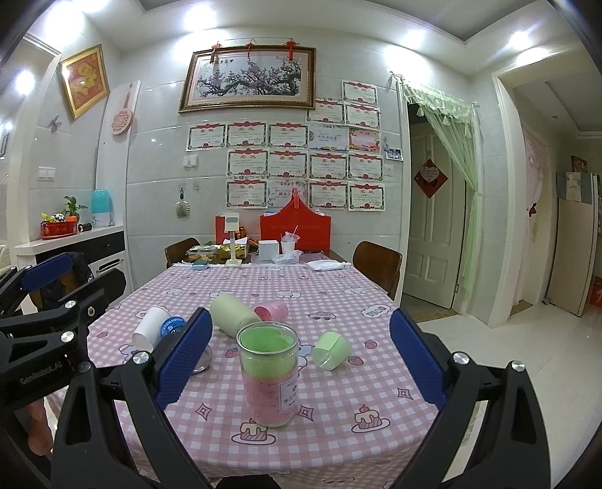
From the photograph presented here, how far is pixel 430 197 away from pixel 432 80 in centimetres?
121.0

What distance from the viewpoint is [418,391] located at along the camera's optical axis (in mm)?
276

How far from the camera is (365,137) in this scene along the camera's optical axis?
1.471m

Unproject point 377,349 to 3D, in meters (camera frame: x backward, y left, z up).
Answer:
(-0.406, -0.152, -0.204)

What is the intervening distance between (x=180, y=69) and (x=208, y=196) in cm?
109.7

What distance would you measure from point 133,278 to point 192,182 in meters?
0.885

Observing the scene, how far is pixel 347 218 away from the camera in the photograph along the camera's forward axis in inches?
61.16

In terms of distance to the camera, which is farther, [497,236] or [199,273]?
[497,236]

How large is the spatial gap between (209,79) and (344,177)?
1222 millimetres

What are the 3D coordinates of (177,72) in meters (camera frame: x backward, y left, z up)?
(-1.225, 0.933, 1.324)

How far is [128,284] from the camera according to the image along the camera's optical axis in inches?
54.84

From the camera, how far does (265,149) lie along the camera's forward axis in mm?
1420

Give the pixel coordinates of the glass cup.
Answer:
(269, 376)

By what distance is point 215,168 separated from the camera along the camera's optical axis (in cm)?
140.2

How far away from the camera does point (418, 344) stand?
0.083 meters

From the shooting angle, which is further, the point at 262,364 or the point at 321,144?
the point at 321,144

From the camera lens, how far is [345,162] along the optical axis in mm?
1487

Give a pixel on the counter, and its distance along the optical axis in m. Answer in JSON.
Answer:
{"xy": [339, 399], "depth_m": 0.284}

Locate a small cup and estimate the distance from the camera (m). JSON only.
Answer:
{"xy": [331, 350], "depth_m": 0.341}

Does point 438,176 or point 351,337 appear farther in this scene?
point 438,176
